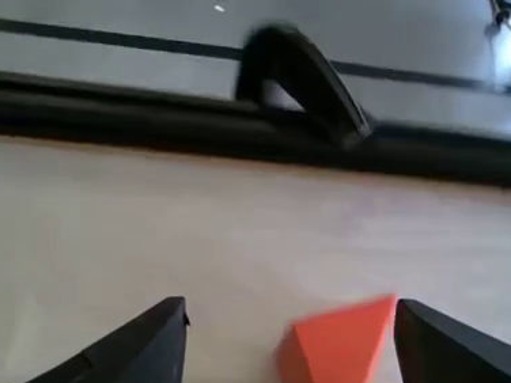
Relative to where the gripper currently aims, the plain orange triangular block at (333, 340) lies 1.4 cm right and 1.9 cm down.
